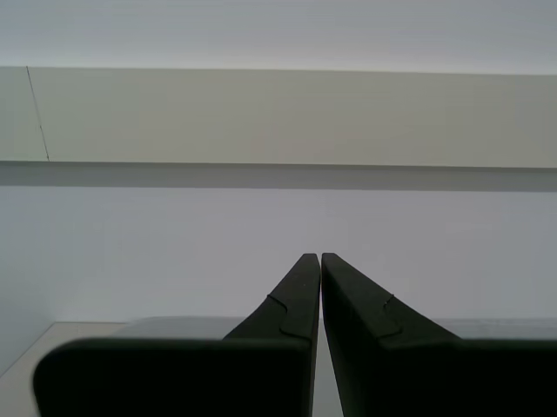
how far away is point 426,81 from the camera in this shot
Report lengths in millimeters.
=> 414 millimeters
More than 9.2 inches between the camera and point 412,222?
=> Yep
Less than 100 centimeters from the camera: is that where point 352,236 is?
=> Yep
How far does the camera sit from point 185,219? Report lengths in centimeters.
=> 52.8 centimeters
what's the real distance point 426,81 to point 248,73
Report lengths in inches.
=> 8.5 inches
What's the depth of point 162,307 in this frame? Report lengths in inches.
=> 22.9 inches
